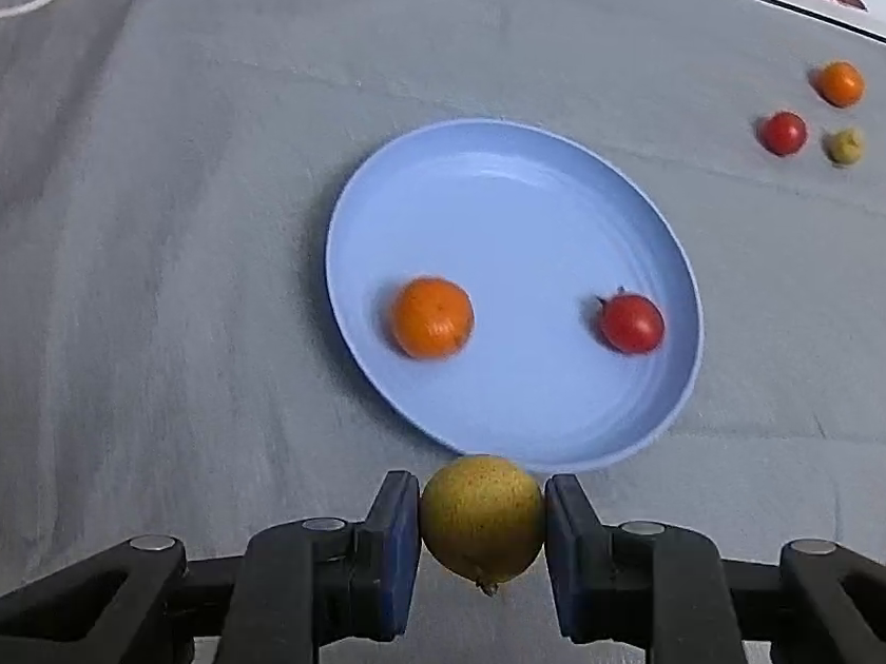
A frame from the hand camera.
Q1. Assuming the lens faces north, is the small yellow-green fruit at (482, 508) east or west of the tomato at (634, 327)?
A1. west

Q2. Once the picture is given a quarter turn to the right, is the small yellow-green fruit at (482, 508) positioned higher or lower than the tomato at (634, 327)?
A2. higher

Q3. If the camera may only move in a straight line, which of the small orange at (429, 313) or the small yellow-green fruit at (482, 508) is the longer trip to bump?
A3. the small orange

